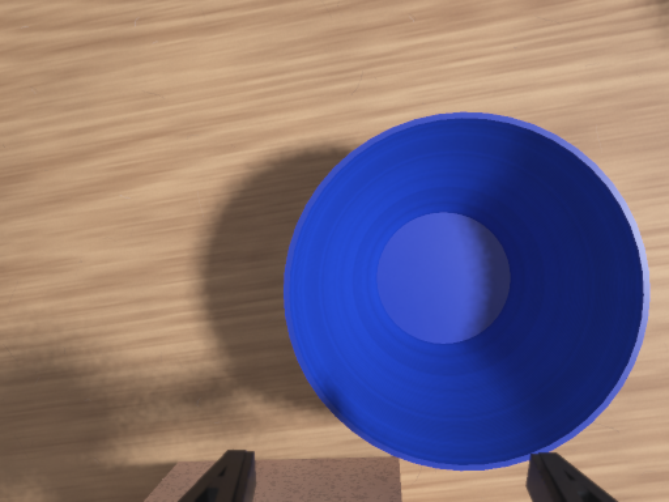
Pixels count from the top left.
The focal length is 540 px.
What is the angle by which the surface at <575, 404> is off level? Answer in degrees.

approx. 70 degrees

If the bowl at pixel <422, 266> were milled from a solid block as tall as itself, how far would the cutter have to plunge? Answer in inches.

approx. 1.9 inches

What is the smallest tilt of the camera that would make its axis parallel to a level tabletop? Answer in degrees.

approx. 84 degrees

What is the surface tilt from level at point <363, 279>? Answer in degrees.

approx. 58 degrees

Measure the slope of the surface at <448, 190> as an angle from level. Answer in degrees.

approx. 59 degrees

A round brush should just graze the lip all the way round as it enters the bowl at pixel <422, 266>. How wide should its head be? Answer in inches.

approx. 4.0 inches

